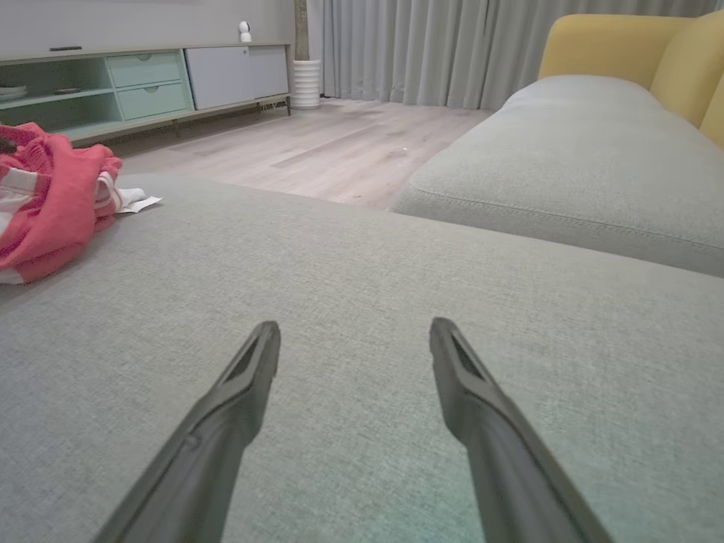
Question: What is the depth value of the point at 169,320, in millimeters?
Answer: Close to 212mm.

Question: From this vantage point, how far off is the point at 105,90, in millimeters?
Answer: Roughly 1812mm.

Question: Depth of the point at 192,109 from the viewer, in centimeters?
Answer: Its depth is about 225.4cm.

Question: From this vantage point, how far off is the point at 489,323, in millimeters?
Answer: It's roughly 208mm from the lens.

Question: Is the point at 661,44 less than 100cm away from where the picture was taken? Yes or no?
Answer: no

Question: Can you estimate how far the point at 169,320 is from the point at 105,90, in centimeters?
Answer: Somewhere around 217.4cm.

